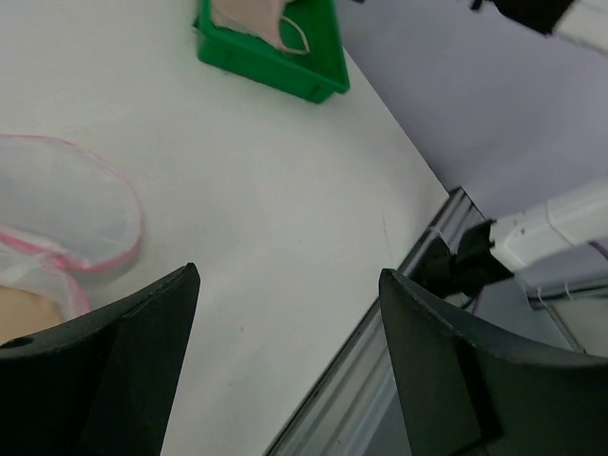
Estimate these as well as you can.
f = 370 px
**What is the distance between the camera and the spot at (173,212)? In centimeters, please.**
42.1 cm from the camera.

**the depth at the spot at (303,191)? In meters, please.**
0.548 m or so.

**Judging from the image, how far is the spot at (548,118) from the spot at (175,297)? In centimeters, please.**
It comes to 75.0 cm.

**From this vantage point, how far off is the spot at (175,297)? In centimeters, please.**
Maybe 12.4 cm.

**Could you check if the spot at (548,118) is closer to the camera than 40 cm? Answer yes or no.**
No.

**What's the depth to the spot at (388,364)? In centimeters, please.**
Its depth is about 52.0 cm.

